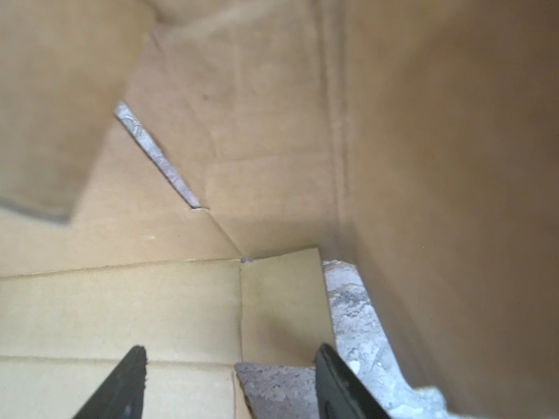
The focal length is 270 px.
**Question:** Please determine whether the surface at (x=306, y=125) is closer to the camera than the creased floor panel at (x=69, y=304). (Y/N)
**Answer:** Y

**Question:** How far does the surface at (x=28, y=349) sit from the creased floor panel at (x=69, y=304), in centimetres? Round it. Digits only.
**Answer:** 4

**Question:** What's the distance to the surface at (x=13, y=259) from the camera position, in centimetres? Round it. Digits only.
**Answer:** 14

